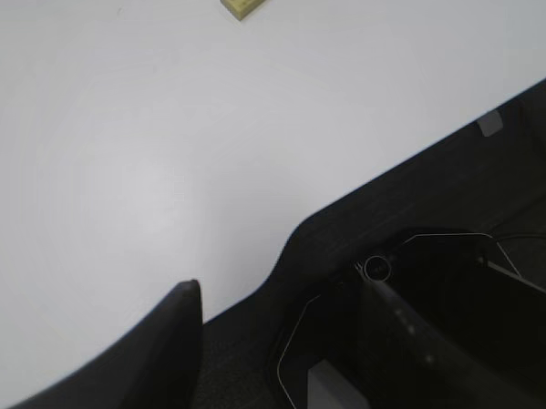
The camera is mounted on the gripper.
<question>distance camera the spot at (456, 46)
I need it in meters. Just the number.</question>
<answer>0.329</answer>
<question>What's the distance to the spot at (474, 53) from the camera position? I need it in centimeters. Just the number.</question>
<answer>32.9</answer>
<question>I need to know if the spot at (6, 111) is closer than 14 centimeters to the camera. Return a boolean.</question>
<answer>false</answer>
